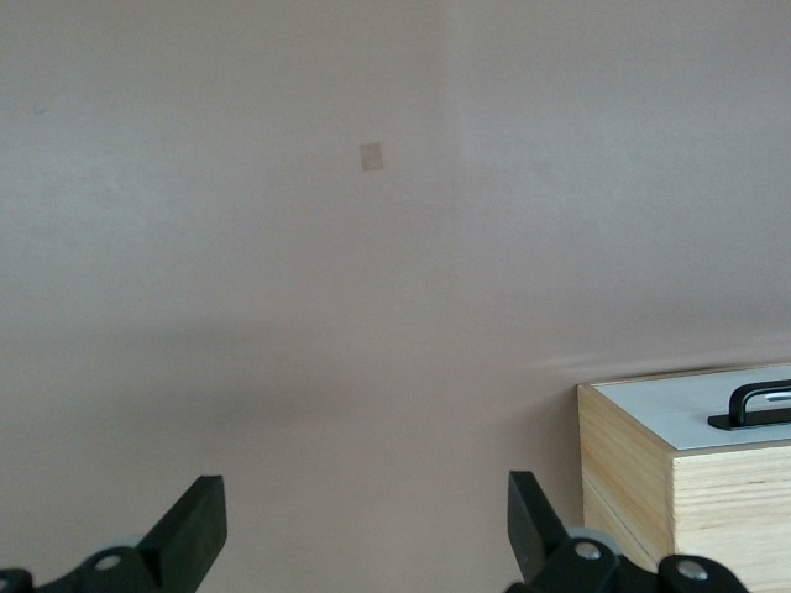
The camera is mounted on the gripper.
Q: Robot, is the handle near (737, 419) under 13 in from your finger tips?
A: no
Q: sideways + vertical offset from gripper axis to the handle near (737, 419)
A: right by 12.3 in and down by 2.6 in
